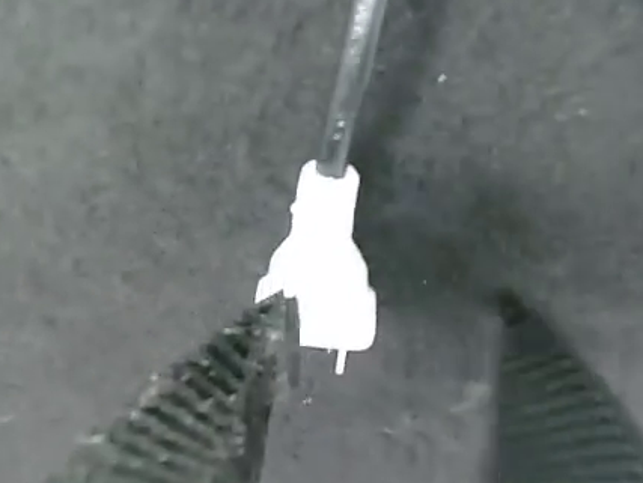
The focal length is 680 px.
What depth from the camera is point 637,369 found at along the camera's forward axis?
152mm

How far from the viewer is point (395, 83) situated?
11.9 cm

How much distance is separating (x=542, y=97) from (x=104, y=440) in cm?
8.8

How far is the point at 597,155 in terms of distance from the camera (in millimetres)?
123

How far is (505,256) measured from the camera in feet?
0.453

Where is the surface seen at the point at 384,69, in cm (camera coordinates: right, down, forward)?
(1.1, -3.0, 11.8)

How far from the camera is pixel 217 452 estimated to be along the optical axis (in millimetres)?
92

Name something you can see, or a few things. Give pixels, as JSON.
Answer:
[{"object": "white plug", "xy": [329, 264]}]

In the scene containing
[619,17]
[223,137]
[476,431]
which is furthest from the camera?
[476,431]

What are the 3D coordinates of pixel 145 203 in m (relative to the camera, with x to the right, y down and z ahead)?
(-0.036, -0.008, 0.139)

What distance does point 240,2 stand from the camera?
0.114 m

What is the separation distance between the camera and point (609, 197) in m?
0.128

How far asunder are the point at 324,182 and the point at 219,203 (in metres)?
0.025

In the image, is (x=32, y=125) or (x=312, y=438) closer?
(x=32, y=125)

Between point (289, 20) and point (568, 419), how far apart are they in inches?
2.99

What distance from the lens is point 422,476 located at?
0.592ft

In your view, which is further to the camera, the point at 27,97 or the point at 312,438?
the point at 312,438

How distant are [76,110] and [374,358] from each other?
83 millimetres
